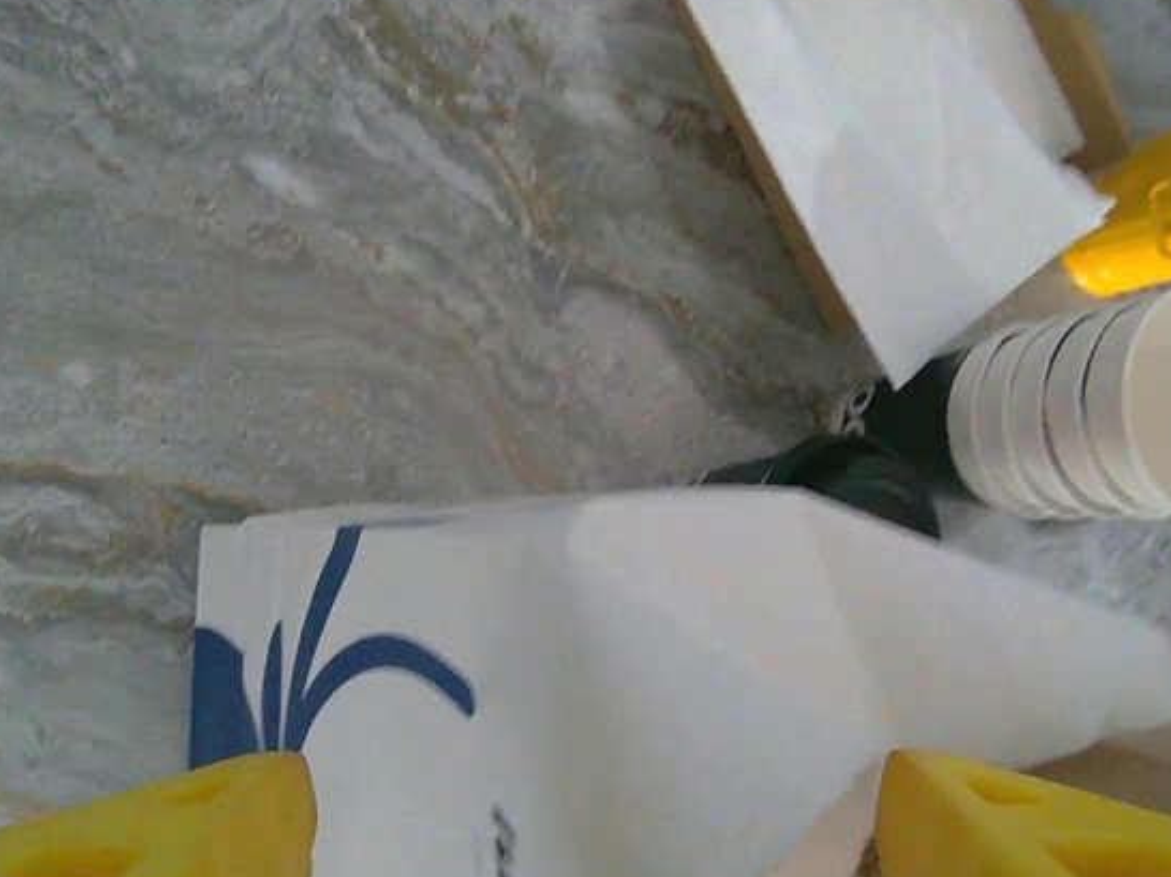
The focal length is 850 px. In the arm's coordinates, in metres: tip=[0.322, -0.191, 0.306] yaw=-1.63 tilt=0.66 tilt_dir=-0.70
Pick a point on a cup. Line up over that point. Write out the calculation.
Cup: pixel (1169, 387)
Going straight down, the gripper lands at: (309, 606)
Offset right in the image ~ 0.283 m
Offset up in the image ~ 0.085 m
Image right, in the arm's axes = (cos(yaw), sin(yaw)) = (cos(-1.63), sin(-1.63)) = (-0.059, -0.998)
Image up, in the arm's axes = (-sin(yaw), cos(yaw)) = (0.998, -0.059)
Move = offset right * image right + offset up * image up = 0.283 * (-0.059, -0.998) + 0.085 * (0.998, -0.059) = (0.068, -0.287) m
Target = tip + move = (0.322, -0.191) + (0.068, -0.287) = (0.390, -0.478) m
Distance to move = sqrt(0.068**2 + (-0.287)**2) = 0.295 m
Already lined up (within 0.02 m)? 0.295 >= 0.02, so no
